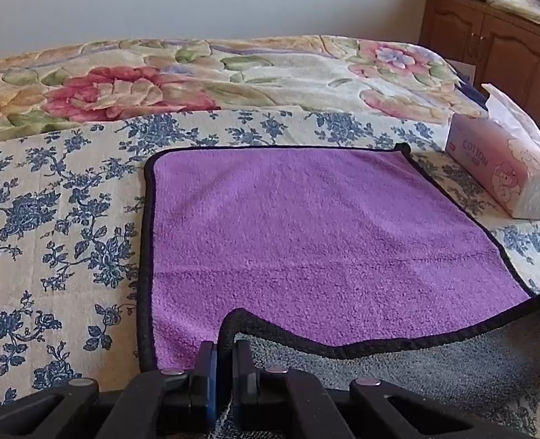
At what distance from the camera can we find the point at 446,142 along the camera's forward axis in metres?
0.493

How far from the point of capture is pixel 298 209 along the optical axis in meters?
0.329

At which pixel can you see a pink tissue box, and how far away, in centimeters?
(511, 171), 37.6 centimeters

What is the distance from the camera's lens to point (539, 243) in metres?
0.348

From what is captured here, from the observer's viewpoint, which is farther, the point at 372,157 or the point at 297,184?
the point at 372,157

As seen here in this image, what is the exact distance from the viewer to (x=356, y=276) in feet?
0.884

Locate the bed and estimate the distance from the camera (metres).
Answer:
(10,224), 0.279 metres

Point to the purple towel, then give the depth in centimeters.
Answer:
[314, 230], 30.8 centimeters

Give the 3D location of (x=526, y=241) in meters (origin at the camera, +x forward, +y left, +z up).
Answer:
(0.346, -0.246, -0.016)

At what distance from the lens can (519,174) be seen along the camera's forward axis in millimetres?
365

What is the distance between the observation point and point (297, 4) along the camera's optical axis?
1.511 meters

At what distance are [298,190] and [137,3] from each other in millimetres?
1345

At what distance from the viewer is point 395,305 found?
0.827 ft

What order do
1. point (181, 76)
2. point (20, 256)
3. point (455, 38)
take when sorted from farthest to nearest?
point (455, 38)
point (181, 76)
point (20, 256)

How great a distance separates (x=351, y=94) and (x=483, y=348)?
54.0 cm

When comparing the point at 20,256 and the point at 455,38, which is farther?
the point at 455,38

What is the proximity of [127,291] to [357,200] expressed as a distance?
206mm

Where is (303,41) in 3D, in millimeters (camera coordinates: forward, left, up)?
(874, -81, 395)

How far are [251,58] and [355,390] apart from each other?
2.511ft

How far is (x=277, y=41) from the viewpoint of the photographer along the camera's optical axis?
844mm
